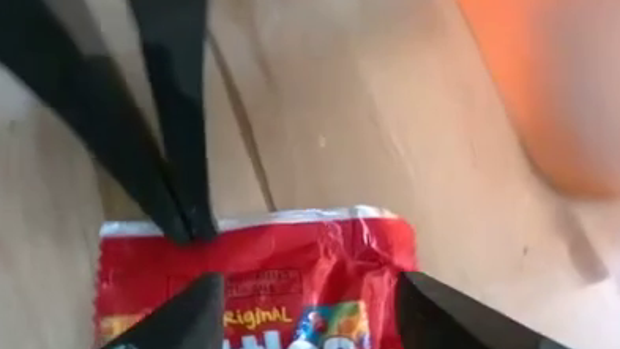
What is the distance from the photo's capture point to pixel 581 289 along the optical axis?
14.8cm

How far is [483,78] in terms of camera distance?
176 millimetres

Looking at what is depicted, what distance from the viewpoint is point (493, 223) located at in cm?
15.3

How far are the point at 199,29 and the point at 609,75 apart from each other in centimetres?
9.4

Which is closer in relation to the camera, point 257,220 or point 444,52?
point 257,220

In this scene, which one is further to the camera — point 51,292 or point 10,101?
point 10,101

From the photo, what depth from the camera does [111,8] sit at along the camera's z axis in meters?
0.167

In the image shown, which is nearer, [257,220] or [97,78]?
[97,78]

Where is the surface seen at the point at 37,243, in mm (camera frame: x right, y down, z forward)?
(-73, 18, 131)

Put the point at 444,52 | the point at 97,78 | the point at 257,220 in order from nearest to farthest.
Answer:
the point at 97,78
the point at 257,220
the point at 444,52

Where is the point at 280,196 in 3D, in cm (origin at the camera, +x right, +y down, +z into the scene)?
(-0.9, 0.6, 14.7)

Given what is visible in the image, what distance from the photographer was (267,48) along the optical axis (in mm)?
169

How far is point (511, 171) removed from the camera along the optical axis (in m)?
0.162

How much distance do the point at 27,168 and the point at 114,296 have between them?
4.6cm

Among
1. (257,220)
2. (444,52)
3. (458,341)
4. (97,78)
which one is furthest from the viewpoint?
(444,52)

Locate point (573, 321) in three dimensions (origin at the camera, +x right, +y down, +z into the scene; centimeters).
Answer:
(7.2, 4.1, 14.3)

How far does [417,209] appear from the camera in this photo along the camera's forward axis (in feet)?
0.497

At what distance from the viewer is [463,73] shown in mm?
175

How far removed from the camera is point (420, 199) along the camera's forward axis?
15.3cm

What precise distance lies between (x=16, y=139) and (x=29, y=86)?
40 mm

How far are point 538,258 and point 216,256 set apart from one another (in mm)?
92

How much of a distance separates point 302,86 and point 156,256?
7.0 centimetres

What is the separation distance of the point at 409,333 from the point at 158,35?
0.271ft
